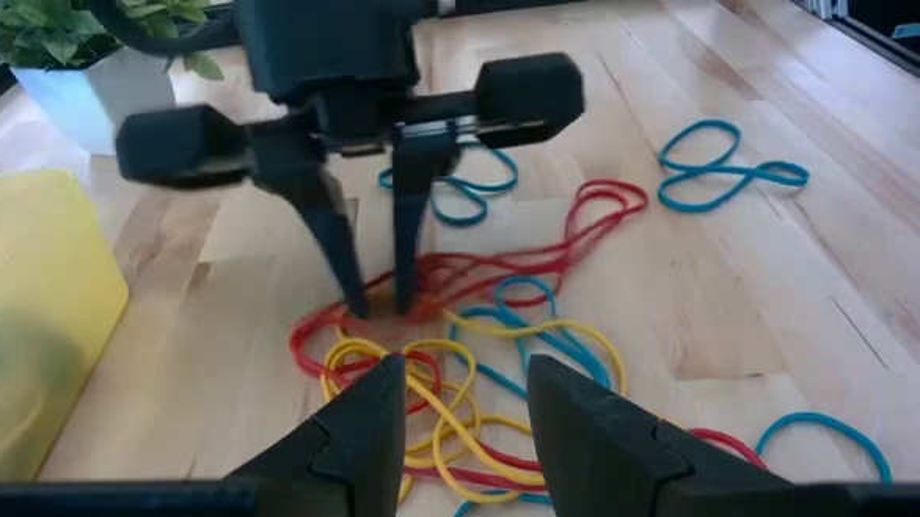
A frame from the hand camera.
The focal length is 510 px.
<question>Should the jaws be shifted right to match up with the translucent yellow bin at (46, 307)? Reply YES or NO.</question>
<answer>NO</answer>
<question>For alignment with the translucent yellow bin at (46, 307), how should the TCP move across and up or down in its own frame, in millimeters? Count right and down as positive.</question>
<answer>[-161, 21]</answer>
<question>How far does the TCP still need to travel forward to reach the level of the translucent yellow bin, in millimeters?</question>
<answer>90</answer>
